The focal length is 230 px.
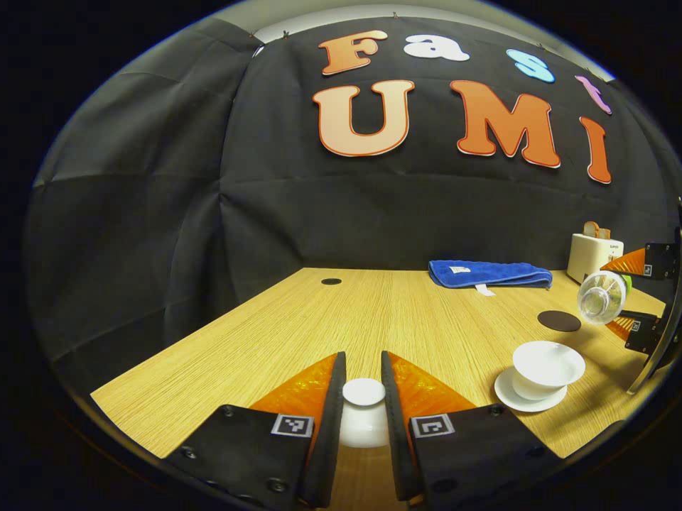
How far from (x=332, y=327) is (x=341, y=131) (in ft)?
1.978

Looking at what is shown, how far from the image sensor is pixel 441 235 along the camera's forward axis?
24.85 inches

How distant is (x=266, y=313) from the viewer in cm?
41.6

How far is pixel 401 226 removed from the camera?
65.3 centimetres

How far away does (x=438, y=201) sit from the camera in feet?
1.965

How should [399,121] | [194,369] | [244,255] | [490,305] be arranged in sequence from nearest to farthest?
[194,369] → [490,305] → [399,121] → [244,255]

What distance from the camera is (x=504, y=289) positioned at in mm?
478

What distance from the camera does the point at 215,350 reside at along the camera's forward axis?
0.870 feet

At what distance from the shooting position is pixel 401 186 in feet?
2.009

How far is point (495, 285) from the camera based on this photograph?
0.508 meters

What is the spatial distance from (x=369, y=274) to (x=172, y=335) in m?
0.631

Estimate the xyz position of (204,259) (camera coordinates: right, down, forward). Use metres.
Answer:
(-0.419, 0.011, 0.605)

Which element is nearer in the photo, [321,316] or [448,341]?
[448,341]

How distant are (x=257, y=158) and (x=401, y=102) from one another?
1.595ft

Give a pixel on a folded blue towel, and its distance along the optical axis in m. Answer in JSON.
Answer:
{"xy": [489, 273], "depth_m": 0.532}

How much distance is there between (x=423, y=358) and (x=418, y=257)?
46.4 cm

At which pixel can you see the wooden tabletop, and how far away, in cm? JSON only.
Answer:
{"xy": [346, 319], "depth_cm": 39.5}

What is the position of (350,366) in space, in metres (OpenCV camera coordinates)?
(0.009, 0.156, 0.251)

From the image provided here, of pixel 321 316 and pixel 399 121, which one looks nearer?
pixel 321 316
